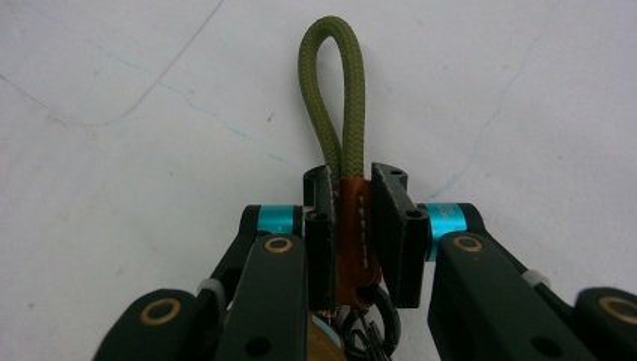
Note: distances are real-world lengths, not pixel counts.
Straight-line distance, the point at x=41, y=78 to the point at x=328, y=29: 5.5 inches.
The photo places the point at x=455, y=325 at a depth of 2.4 inches.
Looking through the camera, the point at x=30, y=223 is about 5.3 inches away.
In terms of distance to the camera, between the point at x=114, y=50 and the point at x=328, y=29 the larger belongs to the point at x=114, y=50.
